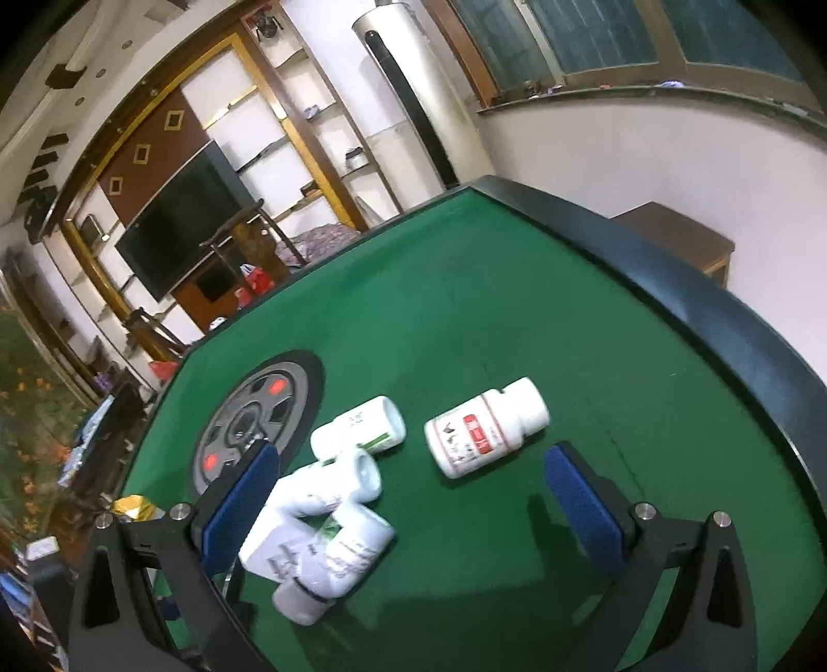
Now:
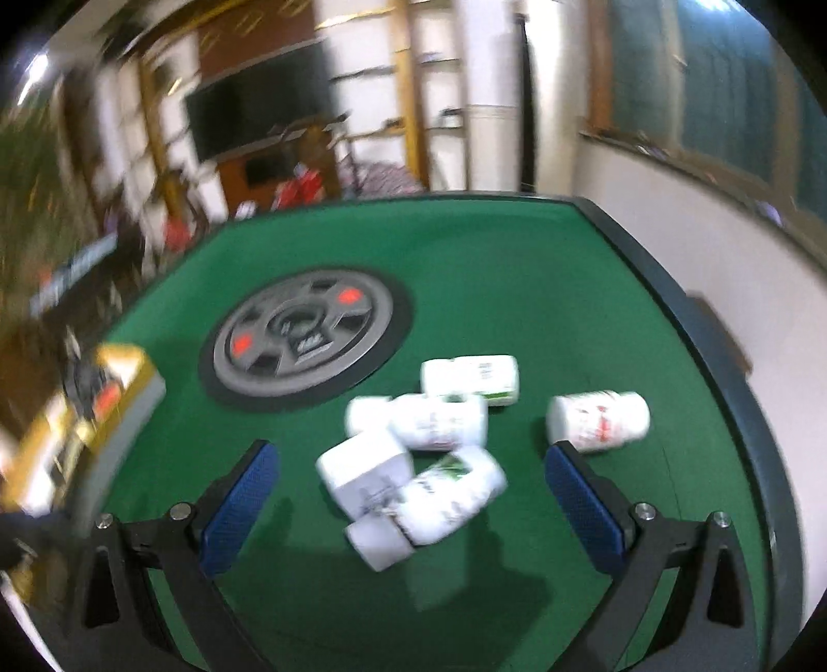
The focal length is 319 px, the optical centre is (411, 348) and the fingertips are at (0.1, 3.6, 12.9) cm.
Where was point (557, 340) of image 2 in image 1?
[458, 347]
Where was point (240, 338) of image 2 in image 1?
[208, 460]
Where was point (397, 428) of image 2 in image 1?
[296, 501]
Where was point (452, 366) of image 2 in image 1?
[331, 428]
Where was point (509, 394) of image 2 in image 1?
[390, 433]
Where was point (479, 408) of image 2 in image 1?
[350, 462]
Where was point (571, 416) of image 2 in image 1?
[435, 441]
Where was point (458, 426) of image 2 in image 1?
[338, 485]
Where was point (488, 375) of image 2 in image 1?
[361, 424]
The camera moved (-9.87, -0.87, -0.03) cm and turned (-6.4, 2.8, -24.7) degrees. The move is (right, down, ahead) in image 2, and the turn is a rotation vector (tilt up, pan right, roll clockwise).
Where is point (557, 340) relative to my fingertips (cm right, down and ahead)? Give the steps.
Same point in image 1: (458, 347)
Lens distortion: too large to triangulate
Estimated depth ≈ 25.2 cm
Right of the camera ≈ 12.5 cm
Down from the camera ≈ -0.6 cm
Offset = (right, down, depth) − fingertips = (12.5, -0.6, 25.2) − (0.1, 3.6, 12.9) = (12.4, -4.2, 12.3) cm
Between the fingers? no
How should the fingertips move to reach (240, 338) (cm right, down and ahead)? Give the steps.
Same point in image 1: (208, 460)
Lens distortion: too large to triangulate
Estimated depth ≈ 29.4 cm
Right of the camera ≈ -17.7 cm
Down from the camera ≈ -1.0 cm
Offset = (right, down, depth) − fingertips = (-17.7, -1.0, 29.4) − (0.1, 3.6, 12.9) = (-17.8, -4.6, 16.5) cm
Between the fingers? no
